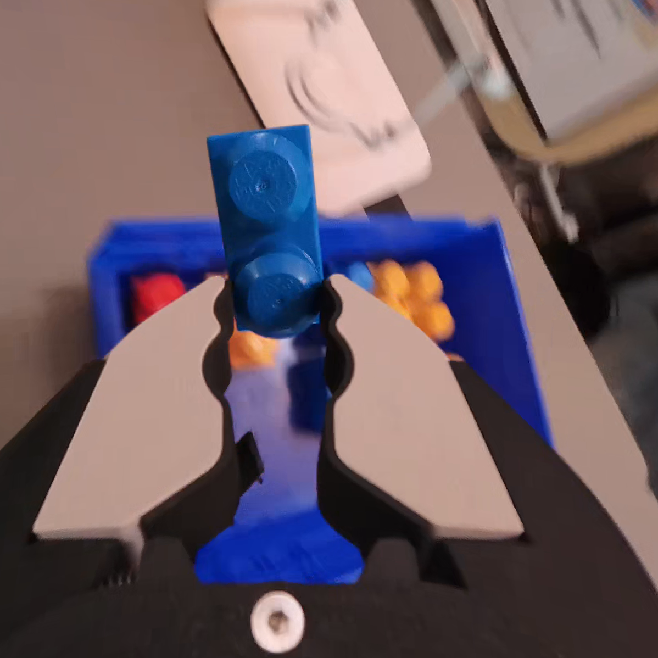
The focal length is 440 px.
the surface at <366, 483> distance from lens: 71 millimetres
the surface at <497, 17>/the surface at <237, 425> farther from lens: The surface at <237, 425>
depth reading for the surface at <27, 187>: 285 millimetres
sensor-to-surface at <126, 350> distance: 92 millimetres
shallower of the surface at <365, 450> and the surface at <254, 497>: The surface at <365, 450>
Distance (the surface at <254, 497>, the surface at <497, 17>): 350 millimetres
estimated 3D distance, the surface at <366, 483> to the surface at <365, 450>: 7 millimetres
